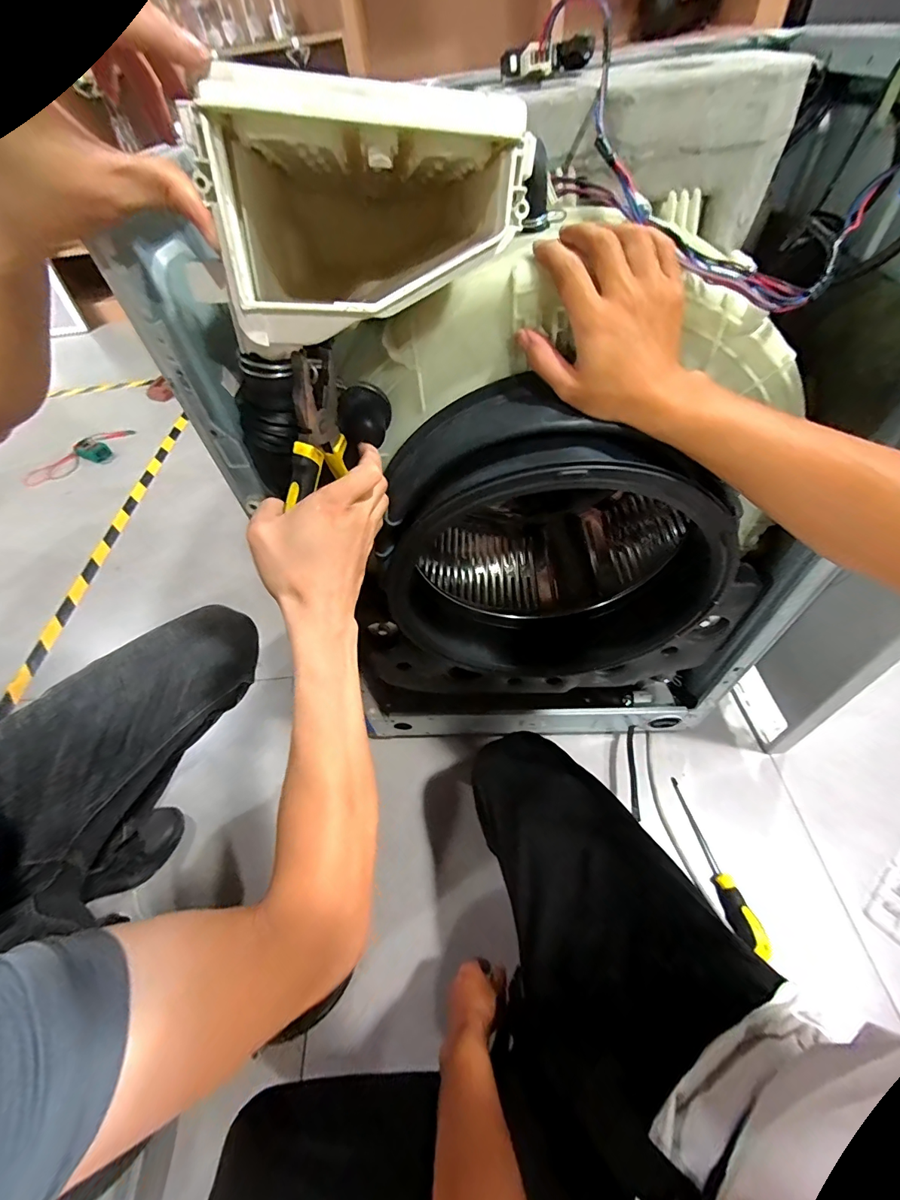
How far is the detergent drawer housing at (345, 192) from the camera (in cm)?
34.9
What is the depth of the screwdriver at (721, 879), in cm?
68.6
